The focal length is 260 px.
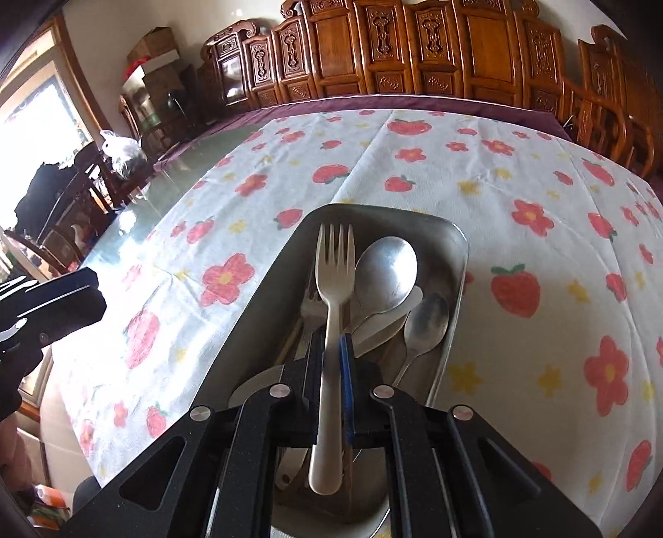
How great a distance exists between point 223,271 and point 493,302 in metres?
0.26

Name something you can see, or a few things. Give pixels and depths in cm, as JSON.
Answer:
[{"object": "white plastic fork", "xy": [334, 290], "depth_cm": 15.4}, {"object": "big spoon", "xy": [385, 273], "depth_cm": 16.0}]

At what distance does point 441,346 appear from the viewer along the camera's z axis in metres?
0.16

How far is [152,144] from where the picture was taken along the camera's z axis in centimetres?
113.4

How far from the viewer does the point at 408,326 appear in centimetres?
16.0

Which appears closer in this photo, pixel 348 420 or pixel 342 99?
pixel 348 420

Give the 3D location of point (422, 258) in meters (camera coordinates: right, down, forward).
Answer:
(0.074, -0.017, 0.197)

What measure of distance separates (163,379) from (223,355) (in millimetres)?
125

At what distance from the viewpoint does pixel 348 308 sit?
163 millimetres

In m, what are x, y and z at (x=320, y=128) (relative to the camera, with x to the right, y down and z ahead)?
(-0.019, -0.303, 0.448)

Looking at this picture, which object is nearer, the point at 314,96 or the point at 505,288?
the point at 505,288

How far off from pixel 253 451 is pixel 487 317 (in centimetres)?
18.0

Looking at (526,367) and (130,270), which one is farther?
(130,270)

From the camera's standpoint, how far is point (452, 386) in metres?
0.15

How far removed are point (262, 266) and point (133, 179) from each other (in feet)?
5.47

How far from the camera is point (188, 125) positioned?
4.189ft

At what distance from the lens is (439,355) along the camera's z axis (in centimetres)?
16.1

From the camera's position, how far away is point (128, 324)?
256 millimetres
